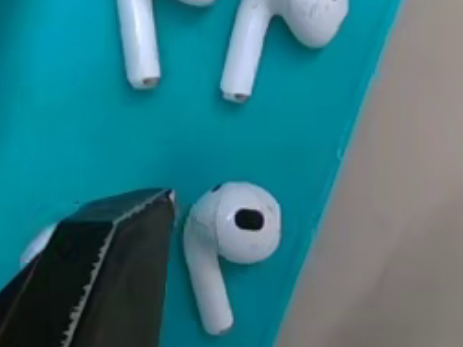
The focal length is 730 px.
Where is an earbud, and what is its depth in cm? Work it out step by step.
Pixel: (234, 221)
Endpoints: (195, 293), (258, 187)
Apparent span = sqrt((258 - 195)^2 + (293 - 187)^2) = 123 px
Physical span ≈ 2.4 cm
Distance from the camera = focal length * physical span / apparent span = 730 * 2.4 / 123 = 14.2 cm
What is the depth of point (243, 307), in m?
0.15
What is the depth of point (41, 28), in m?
0.13
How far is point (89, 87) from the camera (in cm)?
13.1
